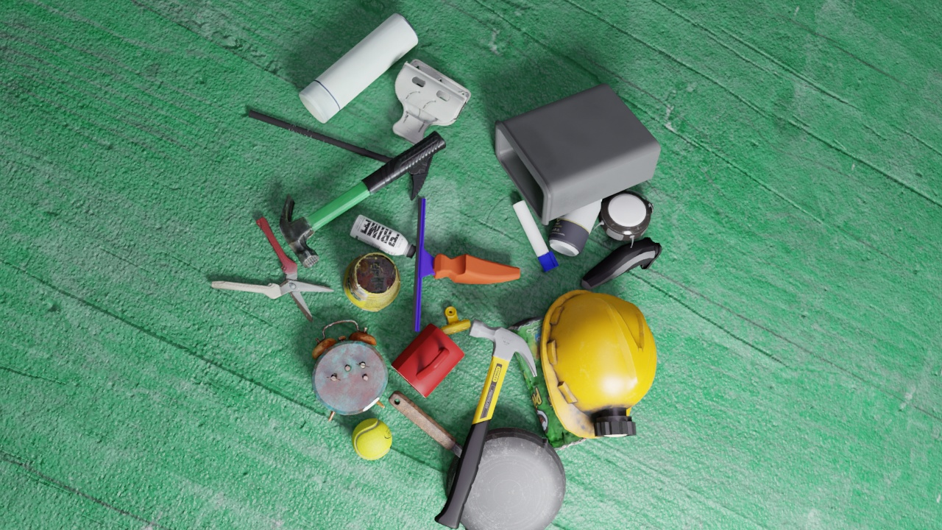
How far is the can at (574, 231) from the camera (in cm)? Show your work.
Opposite edges: (598, 200), (570, 256)
True size across the view ≈ 11.2 cm
Apparent size = √((598 - 570)² + (256 - 200)²) = 63 px
Focal length ≈ 680 px
Depth = focal length · true size / apparent size = 680 · 11.2 / 63 = 120.9 cm
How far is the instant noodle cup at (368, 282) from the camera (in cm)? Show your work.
Opposite edges: (372, 252), (372, 312)
True size across the view ≈ 9.9 cm
Apparent size = 312 - 252 = 60 px
Depth = focal length · true size / apparent size = 680 · 9.9 / 60 = 112.2 cm
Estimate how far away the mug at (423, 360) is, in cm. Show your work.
Opposite edges: (449, 337), (408, 382)
True size across the view ≈ 10.1 cm
Apparent size = √((449 - 408)² + (382 - 337)²) = 61 px
Depth = focal length · true size / apparent size = 680 · 10.1 / 61 = 112.6 cm
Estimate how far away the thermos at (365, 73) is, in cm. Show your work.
Opposite edges: (308, 110), (410, 25)
True size across the view ≈ 23.2 cm
Apparent size = √((410 - 308)² + (110 - 25)²) = 133 px
Depth = focal length · true size / apparent size = 680 · 23.2 / 133 = 118.6 cm
